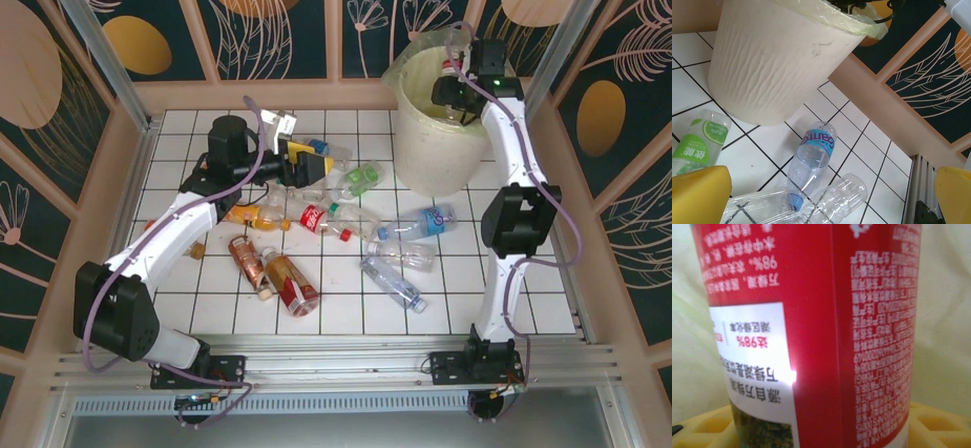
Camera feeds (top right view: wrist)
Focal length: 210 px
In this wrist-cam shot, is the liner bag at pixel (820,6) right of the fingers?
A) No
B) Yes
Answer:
A
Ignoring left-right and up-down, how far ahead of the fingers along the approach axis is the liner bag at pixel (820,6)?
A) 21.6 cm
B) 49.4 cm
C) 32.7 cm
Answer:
A
